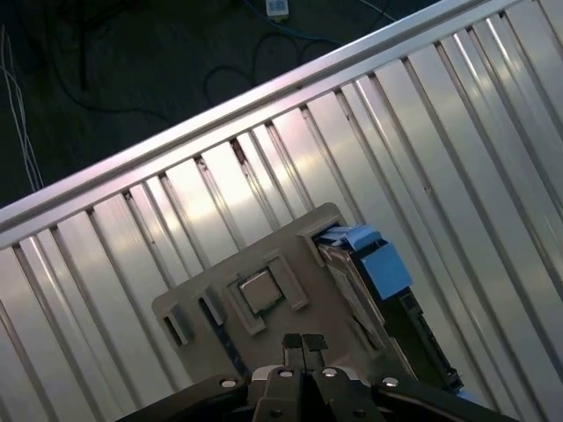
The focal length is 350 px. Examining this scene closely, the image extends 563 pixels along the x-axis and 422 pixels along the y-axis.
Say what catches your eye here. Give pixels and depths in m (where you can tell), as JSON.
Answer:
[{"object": "disk", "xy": [354, 283]}, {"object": "processor chip", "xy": [257, 293], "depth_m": 0.333}]

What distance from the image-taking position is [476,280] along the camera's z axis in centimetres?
36.0

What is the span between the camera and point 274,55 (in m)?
1.211

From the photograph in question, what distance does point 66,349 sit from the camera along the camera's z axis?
34.2 centimetres

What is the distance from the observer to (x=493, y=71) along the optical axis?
371 mm

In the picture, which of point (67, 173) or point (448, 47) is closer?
point (448, 47)

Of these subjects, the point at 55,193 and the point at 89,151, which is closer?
the point at 55,193

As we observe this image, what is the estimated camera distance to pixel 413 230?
1.180ft

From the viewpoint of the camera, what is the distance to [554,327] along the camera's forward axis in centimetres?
35.9

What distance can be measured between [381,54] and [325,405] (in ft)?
1.178

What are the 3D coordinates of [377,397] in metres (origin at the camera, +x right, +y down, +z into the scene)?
(0.031, 0.058, 0.109)

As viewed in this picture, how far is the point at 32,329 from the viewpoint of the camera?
34.0 centimetres

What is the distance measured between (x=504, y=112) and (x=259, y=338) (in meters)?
0.348

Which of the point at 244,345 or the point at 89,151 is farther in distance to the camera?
the point at 89,151

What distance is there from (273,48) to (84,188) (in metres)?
1.039

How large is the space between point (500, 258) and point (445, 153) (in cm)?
12.4

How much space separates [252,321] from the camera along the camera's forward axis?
13.11 inches

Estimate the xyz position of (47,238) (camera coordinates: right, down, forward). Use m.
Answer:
(-0.232, 0.023, 0.345)
